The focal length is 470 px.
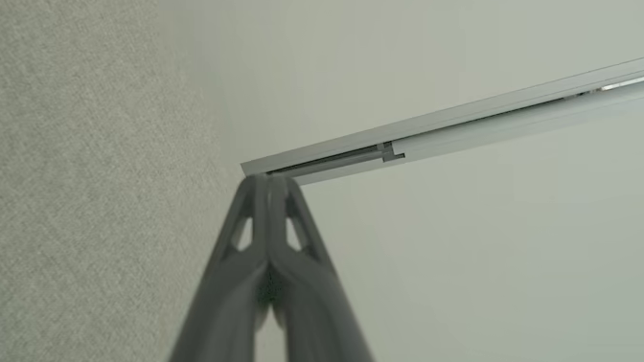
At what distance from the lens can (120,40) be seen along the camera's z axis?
278 millimetres

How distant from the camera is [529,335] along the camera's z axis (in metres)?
0.909

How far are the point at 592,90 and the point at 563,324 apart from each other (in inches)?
17.33

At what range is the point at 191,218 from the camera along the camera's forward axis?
0.306 metres

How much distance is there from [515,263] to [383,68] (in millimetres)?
418

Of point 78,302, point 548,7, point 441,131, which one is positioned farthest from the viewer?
point 441,131

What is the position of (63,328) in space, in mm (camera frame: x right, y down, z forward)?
(-106, 60, 184)

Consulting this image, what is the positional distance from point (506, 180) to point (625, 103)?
7.67 inches

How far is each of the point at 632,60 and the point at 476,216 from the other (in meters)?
0.315

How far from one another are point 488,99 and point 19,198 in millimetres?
650

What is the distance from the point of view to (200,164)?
0.342 m

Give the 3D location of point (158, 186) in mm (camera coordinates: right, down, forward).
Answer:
(-99, 3, 277)

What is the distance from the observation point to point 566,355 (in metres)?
0.923

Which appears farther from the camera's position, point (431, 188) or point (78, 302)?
point (431, 188)

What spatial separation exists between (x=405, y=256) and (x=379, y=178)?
0.161 meters

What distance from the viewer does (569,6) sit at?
634 mm

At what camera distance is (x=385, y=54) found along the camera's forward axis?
2.221 ft

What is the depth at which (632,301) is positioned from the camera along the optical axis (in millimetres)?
856

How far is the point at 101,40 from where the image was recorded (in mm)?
256

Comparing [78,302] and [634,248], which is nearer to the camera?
[78,302]

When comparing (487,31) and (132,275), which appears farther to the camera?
(487,31)

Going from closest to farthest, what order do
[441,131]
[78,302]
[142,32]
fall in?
[78,302] → [142,32] → [441,131]

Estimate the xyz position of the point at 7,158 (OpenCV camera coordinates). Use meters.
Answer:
(-0.126, -0.009, 0.175)
